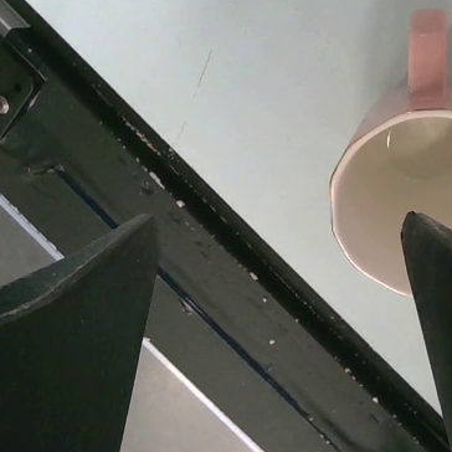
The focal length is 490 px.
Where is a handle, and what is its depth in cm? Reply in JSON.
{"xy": [429, 21], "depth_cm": 19.2}
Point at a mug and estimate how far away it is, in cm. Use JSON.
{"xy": [429, 152], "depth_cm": 29.9}
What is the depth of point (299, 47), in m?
0.301
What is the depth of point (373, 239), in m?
0.230
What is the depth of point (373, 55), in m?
0.291
